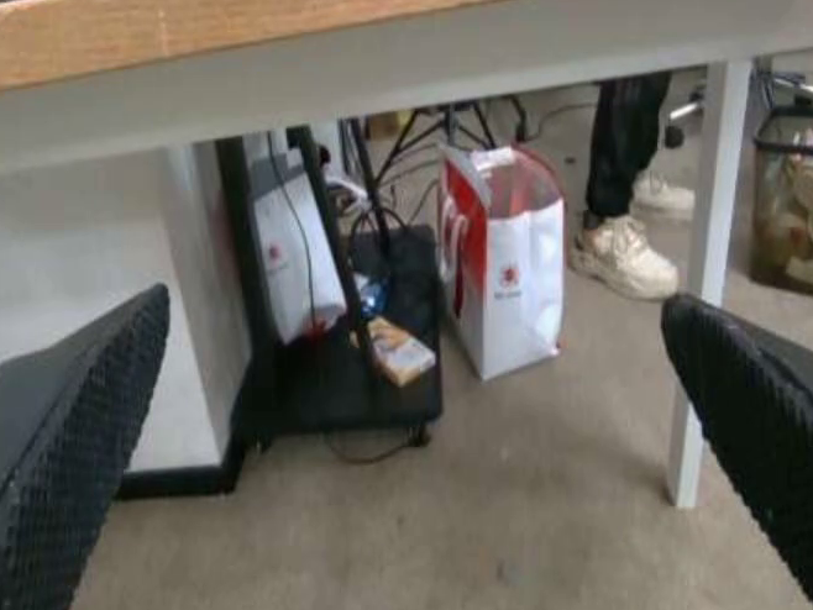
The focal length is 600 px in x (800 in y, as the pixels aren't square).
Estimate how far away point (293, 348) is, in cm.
133.6
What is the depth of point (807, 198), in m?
1.32
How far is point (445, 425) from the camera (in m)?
1.22
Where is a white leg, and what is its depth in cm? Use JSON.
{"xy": [725, 108], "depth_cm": 76.9}
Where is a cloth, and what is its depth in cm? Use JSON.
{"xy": [627, 132], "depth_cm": 148.7}
